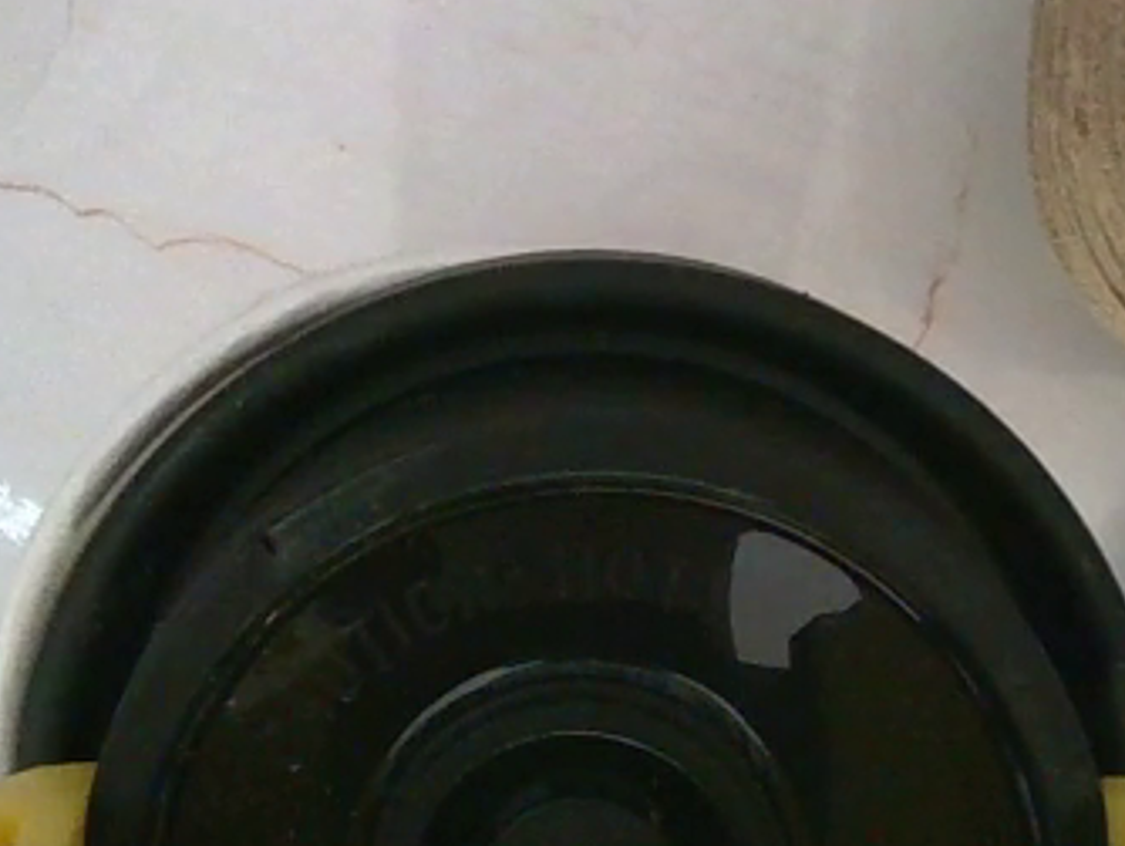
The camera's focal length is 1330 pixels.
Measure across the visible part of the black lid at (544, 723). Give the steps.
True size: about 7.4 cm
Endpoints: (25, 720), (1082, 728)
Size in the image = sqrt((1082 - 25)^2 + (728 - 720)^2) = 1057 px
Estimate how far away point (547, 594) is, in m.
0.08
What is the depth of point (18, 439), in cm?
21.7
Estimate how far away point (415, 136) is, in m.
0.21
